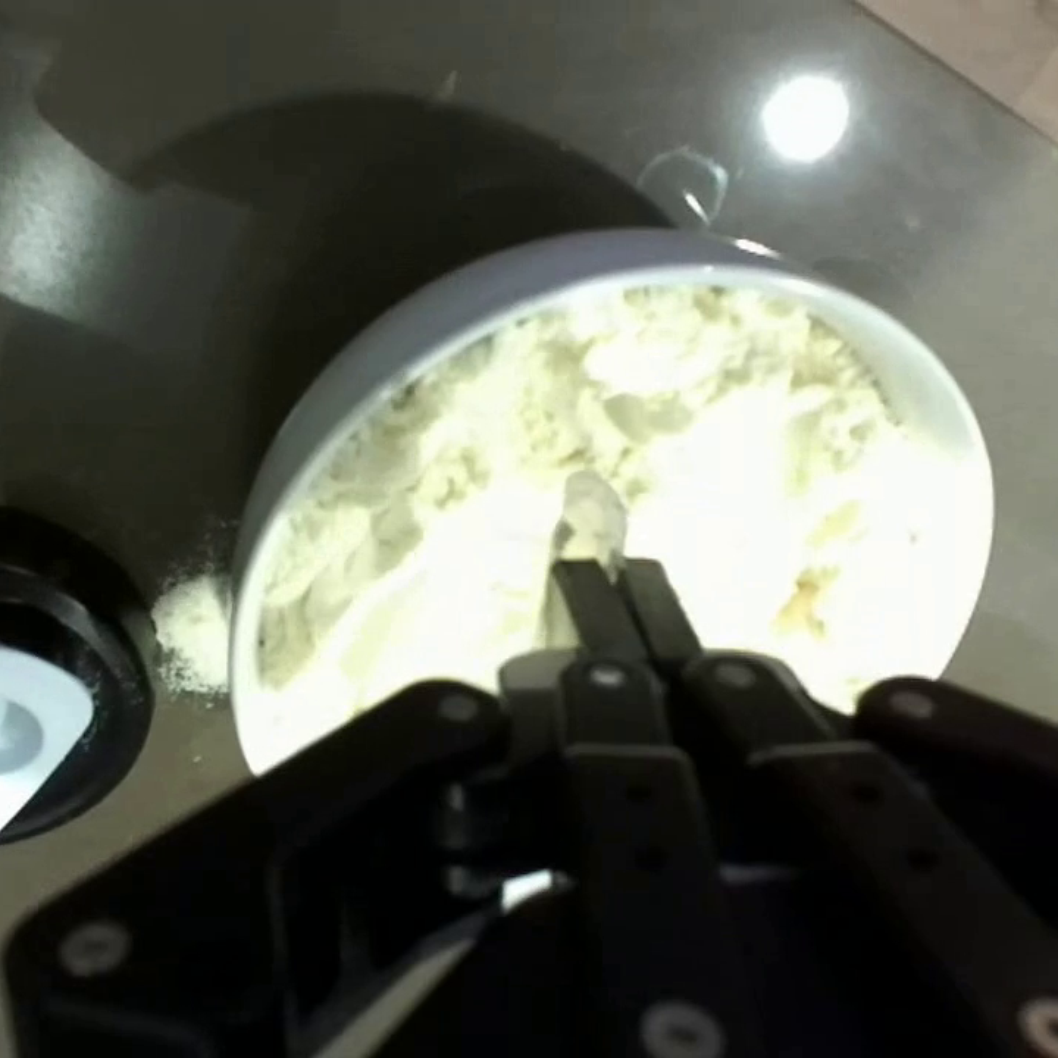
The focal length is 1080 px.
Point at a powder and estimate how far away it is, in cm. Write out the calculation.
Location: (685, 391)
Edges: (284, 528), (913, 488)
Span in pixels = sqrt((913 - 284)**2 + (528 - 488)**2) = 630 px
True span ~ 12.8 cm
Depth = focal length * true span / span in pixels = 1080 * 12.8 / 630 = 21.9 cm
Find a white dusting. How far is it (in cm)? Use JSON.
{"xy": [188, 612], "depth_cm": 28.0}
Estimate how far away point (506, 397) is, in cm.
19.3
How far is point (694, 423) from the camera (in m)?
0.209
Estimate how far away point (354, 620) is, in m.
0.215
